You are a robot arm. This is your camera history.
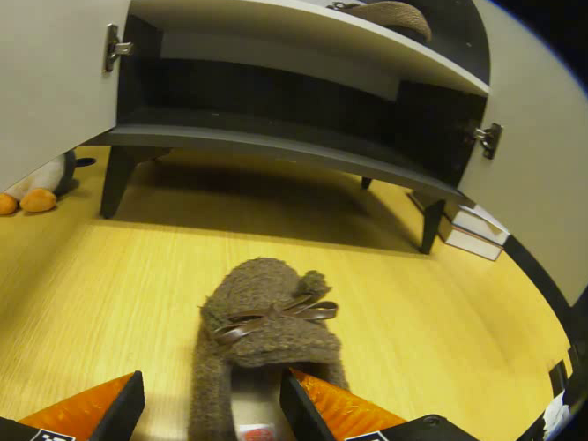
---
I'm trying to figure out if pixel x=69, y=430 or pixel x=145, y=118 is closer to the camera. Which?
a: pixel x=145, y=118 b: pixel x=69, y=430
b
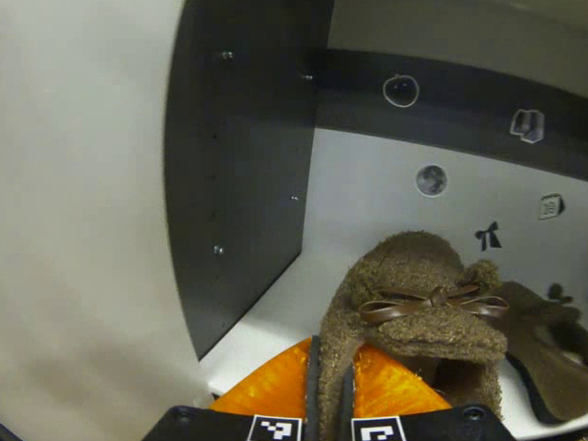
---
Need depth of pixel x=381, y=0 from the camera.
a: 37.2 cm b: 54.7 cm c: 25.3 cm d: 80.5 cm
c
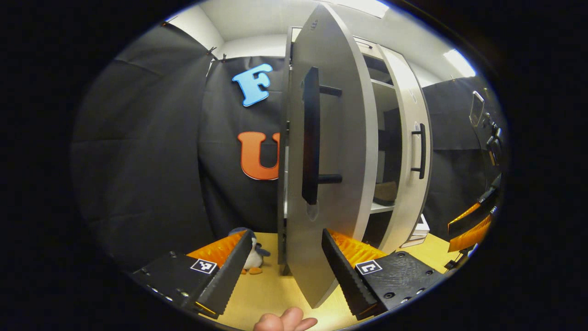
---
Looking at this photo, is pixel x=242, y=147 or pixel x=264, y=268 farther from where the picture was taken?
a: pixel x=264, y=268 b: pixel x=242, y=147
b
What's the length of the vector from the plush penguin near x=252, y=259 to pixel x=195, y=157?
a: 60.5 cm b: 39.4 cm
a
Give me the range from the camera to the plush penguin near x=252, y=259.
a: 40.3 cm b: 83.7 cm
a
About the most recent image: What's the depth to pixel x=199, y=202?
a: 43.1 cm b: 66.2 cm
b
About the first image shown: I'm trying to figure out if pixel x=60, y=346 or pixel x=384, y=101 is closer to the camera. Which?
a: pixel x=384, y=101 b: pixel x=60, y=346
b
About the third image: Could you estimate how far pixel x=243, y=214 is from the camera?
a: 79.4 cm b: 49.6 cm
a
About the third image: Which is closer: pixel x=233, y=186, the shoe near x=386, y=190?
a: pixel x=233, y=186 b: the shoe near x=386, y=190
b
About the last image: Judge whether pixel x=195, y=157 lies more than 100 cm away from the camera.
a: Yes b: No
b
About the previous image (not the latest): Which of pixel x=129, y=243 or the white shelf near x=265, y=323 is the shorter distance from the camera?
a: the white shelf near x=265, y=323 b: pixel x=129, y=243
b
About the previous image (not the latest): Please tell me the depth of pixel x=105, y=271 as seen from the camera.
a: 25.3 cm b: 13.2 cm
b
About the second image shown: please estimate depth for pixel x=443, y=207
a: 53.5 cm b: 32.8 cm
b
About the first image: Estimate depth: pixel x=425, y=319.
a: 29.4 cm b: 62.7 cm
a
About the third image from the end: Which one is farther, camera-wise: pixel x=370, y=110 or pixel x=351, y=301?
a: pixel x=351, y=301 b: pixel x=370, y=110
b
